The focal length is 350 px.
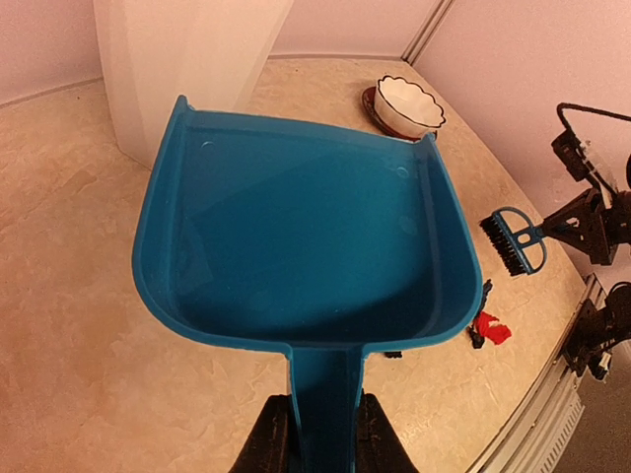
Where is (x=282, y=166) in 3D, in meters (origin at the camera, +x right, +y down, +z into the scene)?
(-0.014, -0.029, 0.143)

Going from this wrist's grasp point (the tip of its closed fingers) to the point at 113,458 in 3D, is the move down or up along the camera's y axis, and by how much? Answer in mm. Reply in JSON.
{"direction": "down", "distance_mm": 138}

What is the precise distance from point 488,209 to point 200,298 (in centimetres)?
59.4

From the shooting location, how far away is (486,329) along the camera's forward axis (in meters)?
0.422

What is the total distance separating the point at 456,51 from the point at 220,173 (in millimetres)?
861

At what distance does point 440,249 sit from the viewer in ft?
0.441

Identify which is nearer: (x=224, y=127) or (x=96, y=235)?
(x=224, y=127)

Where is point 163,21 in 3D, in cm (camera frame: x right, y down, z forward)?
(-11.7, -16.5, 21.3)

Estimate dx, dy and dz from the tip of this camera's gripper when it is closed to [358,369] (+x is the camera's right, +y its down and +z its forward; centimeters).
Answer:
(1.0, -1.6, -0.8)

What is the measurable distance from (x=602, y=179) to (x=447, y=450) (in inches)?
13.35

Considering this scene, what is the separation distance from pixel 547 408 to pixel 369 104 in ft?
1.924

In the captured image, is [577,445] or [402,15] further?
[402,15]

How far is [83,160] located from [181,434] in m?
0.329

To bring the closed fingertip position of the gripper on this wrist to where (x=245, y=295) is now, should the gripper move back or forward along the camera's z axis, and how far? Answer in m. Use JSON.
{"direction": "forward", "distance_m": 0.021}

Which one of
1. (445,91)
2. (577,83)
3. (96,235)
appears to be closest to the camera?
(96,235)

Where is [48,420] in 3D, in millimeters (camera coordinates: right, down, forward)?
(-234, 160, 211)

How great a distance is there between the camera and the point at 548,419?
0.386m

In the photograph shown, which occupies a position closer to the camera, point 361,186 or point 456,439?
point 361,186

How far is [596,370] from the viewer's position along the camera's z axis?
1.558ft

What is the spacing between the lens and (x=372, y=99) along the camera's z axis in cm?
59.9

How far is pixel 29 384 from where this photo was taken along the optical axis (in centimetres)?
21.8

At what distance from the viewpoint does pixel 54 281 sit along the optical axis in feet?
0.904

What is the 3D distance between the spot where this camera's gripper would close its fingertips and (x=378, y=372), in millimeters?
280

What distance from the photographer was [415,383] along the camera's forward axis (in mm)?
356

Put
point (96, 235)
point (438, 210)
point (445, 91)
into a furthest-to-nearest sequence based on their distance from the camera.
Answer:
point (445, 91), point (96, 235), point (438, 210)

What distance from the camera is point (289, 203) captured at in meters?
0.135

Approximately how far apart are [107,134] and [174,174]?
0.352 m
